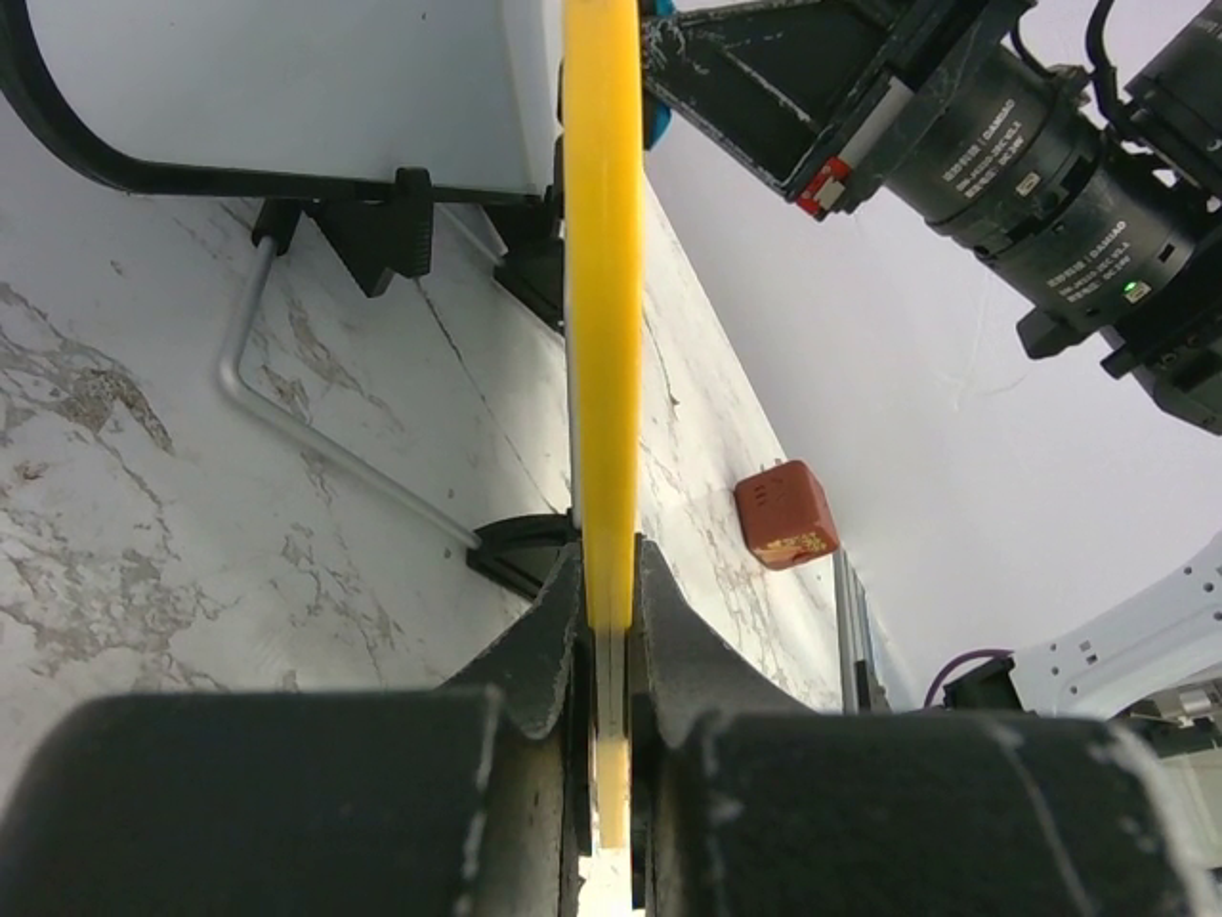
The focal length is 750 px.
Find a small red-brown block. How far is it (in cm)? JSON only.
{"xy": [783, 501], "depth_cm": 54.1}
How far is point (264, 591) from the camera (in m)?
0.173
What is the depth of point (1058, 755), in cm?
3.4
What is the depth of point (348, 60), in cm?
18.9
